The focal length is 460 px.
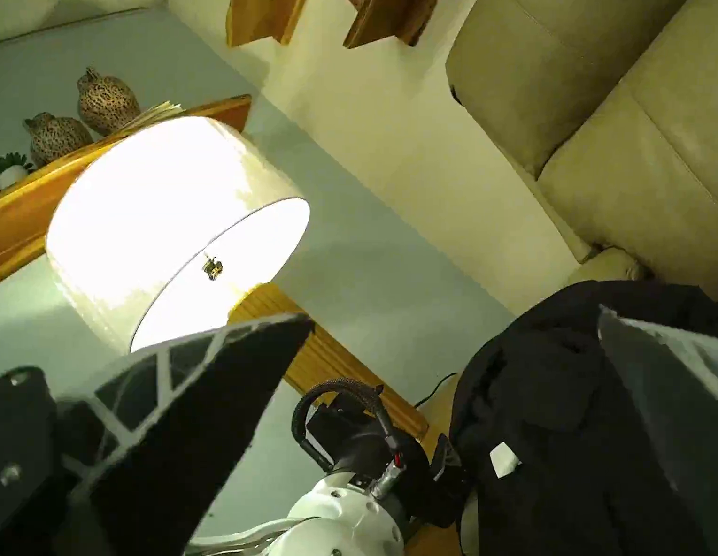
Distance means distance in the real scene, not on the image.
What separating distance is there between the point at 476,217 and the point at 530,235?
202 millimetres

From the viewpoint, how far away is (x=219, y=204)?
2.585ft

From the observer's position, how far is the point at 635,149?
562mm

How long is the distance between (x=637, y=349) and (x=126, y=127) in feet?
4.864

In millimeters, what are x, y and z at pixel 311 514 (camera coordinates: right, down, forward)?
(-31, 146, 297)

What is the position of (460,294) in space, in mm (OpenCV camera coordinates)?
(360, 72, 1673)

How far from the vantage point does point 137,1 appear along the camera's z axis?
1.801m

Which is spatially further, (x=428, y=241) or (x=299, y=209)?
(x=428, y=241)

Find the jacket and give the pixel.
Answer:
[570,456]

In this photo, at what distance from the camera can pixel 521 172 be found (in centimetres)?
83.2

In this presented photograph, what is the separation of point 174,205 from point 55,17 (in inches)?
57.50

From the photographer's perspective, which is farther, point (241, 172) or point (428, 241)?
point (428, 241)

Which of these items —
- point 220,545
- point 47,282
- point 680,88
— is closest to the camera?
point 220,545

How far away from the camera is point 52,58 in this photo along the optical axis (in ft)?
5.073

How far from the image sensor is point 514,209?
4.702 feet

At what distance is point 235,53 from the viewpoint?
1.813 metres

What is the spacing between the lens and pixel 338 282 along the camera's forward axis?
1.527 metres

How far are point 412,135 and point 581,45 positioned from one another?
0.972 meters
